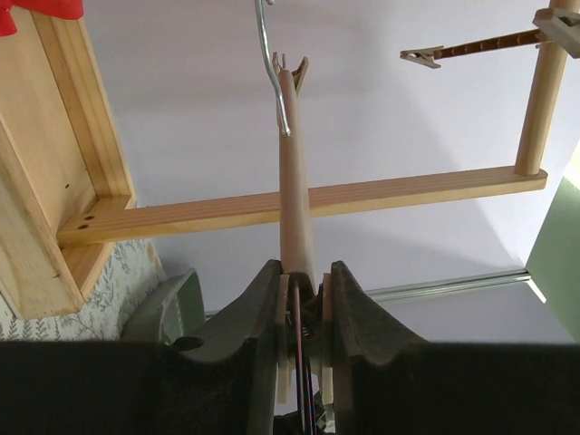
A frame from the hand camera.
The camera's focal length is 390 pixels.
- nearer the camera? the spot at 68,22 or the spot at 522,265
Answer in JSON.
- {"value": "spot at 68,22"}
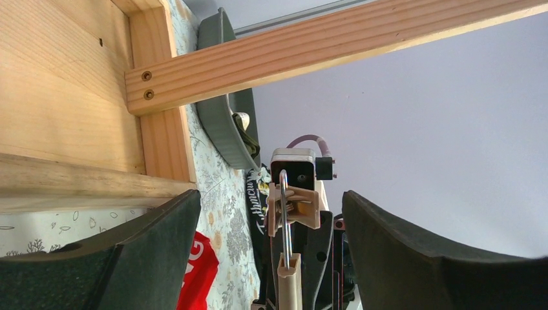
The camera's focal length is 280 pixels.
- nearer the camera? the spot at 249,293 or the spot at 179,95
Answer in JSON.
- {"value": "spot at 179,95"}
